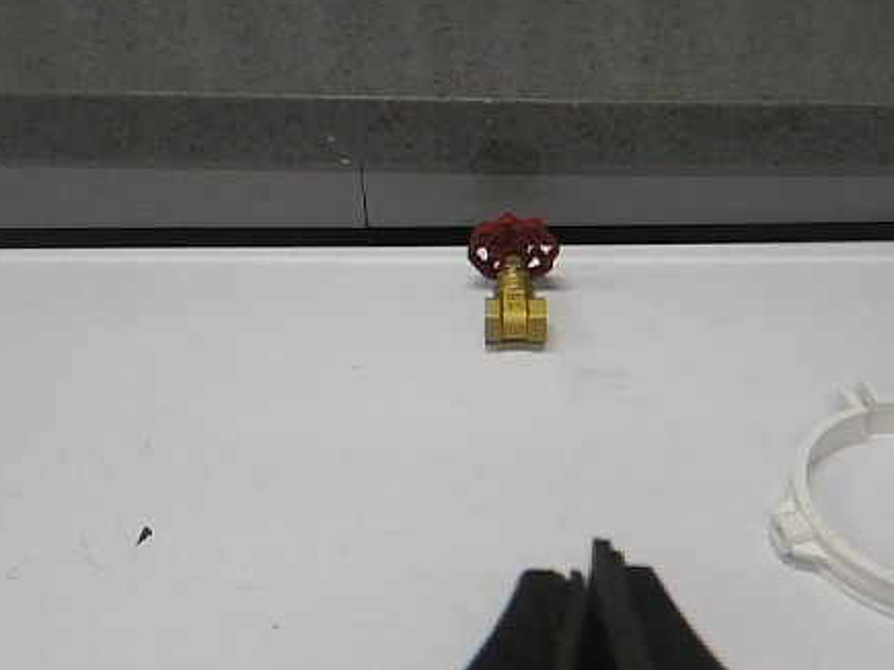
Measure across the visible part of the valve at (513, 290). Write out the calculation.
Physical span: about 7.2 cm
Opposite edges: (513, 214), (513, 340)
Apparent span = 340 - 214 = 126 px
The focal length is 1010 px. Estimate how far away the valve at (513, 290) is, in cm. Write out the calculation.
Depth = focal length * physical span / apparent span = 1010 * 7.2 / 126 = 57.7 cm
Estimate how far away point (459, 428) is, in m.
0.498
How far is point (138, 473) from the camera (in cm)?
46.3
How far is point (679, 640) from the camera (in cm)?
10.2
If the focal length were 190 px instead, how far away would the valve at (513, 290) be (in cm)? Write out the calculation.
Depth = focal length * physical span / apparent span = 190 * 7.2 / 126 = 10.9 cm
